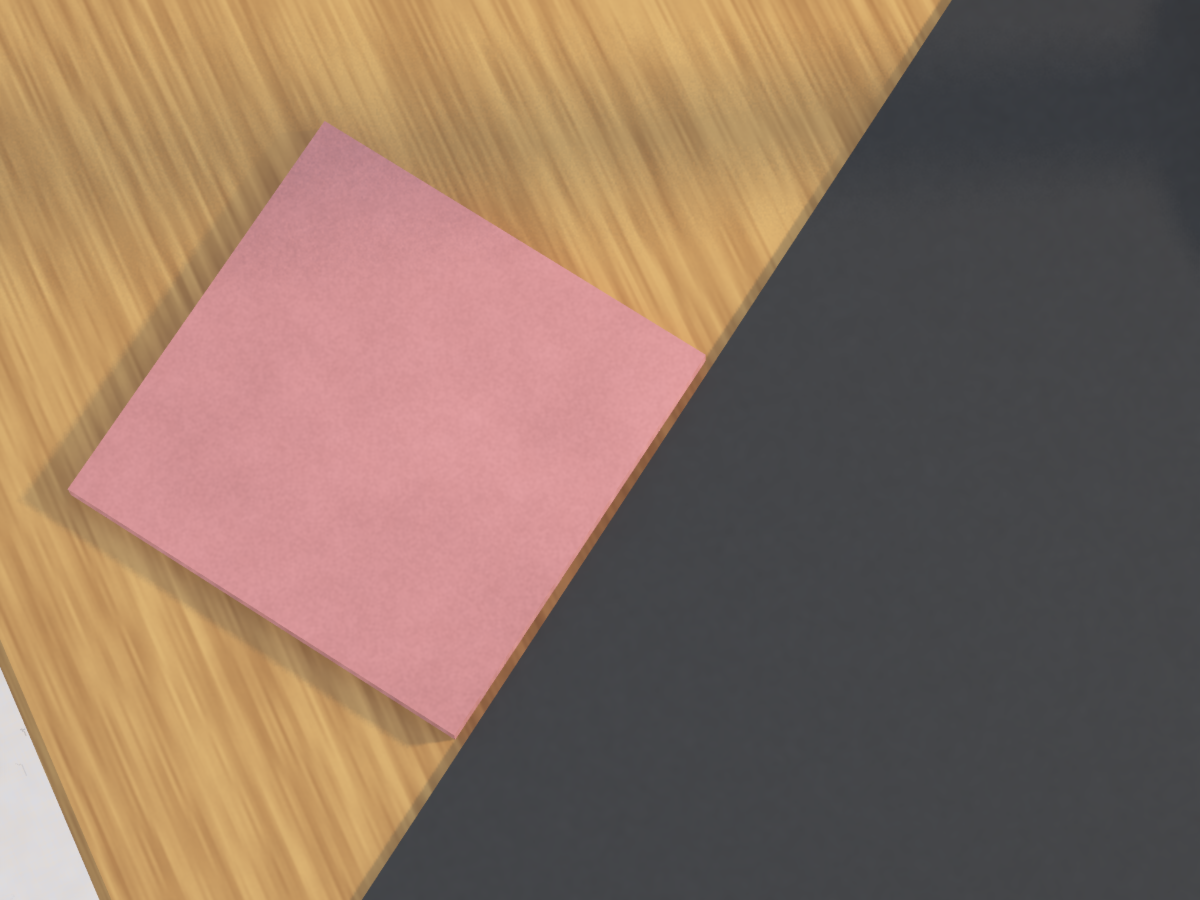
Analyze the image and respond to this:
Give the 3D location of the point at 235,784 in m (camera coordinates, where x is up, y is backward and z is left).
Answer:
(-0.057, -0.662, 0.062)

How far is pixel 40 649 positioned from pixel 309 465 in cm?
5.6

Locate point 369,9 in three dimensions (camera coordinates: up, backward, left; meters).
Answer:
(0.079, -0.698, 0.041)

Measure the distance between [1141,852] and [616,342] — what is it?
0.13 m

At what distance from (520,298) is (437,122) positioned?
0.123 ft

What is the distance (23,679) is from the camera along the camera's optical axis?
667mm

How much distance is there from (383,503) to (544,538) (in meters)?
0.03

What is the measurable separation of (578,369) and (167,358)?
0.07m

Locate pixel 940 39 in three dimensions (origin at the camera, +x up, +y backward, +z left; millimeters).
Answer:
(73, -694, -61)

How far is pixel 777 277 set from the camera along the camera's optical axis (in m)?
0.68

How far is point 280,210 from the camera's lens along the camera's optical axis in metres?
0.68

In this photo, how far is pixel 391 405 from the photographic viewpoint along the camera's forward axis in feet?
2.21

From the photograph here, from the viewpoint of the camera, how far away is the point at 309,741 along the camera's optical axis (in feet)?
2.18

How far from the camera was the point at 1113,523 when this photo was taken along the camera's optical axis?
2.204 feet

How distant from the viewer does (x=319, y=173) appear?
68.5 cm

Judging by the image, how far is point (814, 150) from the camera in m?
0.69

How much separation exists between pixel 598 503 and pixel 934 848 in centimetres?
8.2

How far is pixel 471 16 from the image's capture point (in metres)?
0.70
